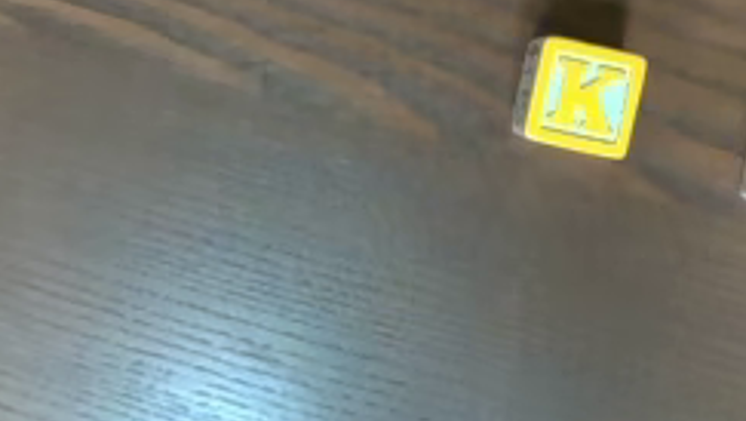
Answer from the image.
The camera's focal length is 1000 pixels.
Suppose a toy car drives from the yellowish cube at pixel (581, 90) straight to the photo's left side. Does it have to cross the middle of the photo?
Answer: Yes.
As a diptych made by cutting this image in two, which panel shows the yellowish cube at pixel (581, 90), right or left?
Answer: Right.
